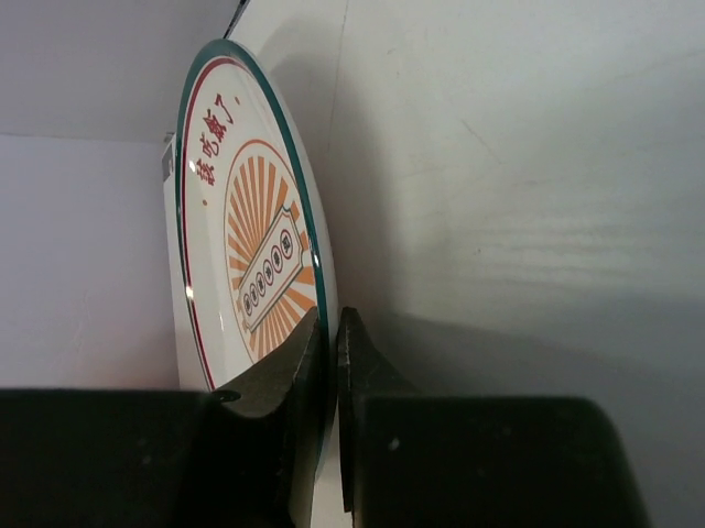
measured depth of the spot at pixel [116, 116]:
20.8 inches
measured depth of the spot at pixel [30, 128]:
21.5 inches
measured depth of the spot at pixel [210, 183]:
9.5 inches
